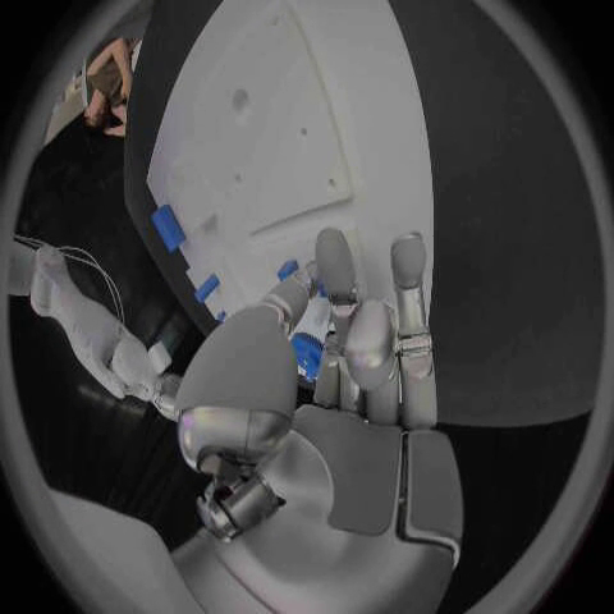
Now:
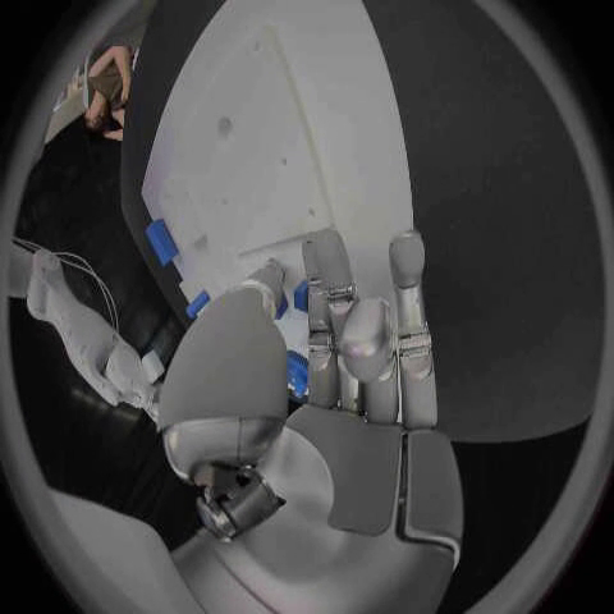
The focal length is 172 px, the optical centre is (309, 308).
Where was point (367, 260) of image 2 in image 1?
[387, 234]
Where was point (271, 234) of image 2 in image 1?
[288, 209]
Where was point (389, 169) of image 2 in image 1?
[410, 143]
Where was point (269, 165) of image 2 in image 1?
[288, 138]
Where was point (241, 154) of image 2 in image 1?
[257, 127]
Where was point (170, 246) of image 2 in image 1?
[177, 232]
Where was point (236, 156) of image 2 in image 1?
[251, 130]
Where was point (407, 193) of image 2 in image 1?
[427, 168]
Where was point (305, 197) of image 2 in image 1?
[325, 169]
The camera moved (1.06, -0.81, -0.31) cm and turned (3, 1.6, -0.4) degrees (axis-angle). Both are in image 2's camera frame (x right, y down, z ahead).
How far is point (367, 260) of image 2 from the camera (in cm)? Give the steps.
Match in image 1: (387, 234)
Lens distortion: too large to triangulate
Depth by eye ≈ 11.3 cm
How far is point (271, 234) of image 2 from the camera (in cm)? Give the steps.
Match in image 1: (288, 209)
Lens distortion: too large to triangulate
Depth by eye ≈ 12.8 cm
